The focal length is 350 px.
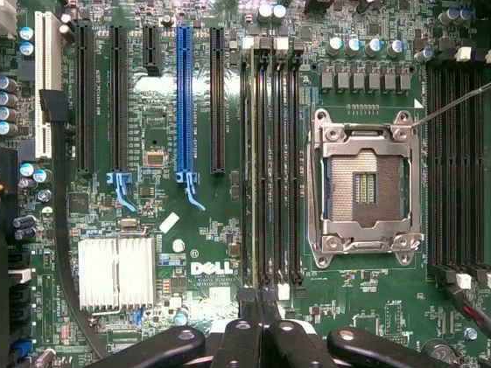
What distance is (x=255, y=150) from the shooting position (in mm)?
219

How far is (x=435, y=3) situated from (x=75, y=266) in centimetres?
29.2

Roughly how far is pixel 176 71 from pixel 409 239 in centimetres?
18.3

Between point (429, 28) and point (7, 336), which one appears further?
point (429, 28)

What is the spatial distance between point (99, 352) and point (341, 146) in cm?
19.5

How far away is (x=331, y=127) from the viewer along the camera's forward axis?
0.221m

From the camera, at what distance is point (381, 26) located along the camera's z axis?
229mm

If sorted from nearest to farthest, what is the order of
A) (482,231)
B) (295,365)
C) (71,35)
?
(295,365)
(71,35)
(482,231)

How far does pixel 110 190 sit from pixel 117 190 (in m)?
0.018

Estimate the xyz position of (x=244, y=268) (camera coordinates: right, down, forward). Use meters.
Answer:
(-0.001, 0.054, 0.218)

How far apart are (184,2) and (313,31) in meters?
0.085

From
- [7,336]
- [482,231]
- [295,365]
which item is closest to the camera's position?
[295,365]

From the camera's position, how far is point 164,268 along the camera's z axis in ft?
0.706

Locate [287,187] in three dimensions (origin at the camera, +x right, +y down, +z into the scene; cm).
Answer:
(2.6, 0.2, 22.1)

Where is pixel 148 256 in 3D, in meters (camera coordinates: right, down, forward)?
(-0.059, 0.044, 0.207)

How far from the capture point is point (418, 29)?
0.756 feet

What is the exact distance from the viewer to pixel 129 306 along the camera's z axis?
0.207 metres

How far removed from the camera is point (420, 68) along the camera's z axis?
0.232 m

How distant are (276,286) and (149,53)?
0.531 ft

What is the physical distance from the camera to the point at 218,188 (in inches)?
8.61

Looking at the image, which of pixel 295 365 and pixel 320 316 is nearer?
pixel 295 365

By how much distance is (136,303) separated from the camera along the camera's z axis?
0.205 meters
